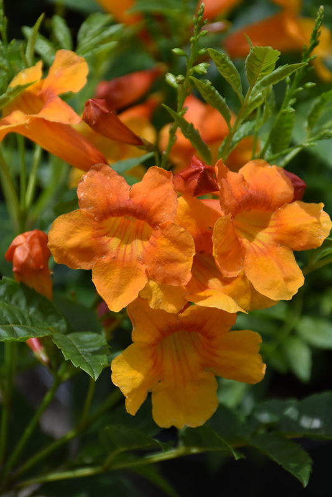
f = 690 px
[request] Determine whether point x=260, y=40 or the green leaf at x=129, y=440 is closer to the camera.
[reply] the green leaf at x=129, y=440
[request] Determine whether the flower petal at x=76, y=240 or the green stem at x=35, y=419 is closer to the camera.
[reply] the flower petal
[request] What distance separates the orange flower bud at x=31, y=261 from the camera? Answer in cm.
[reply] around 18.7 cm
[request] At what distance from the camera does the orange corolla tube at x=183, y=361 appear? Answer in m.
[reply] around 0.183 m
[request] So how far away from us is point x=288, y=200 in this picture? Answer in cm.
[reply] around 17.9 cm
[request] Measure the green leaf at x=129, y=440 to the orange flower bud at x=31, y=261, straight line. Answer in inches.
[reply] around 2.3 in
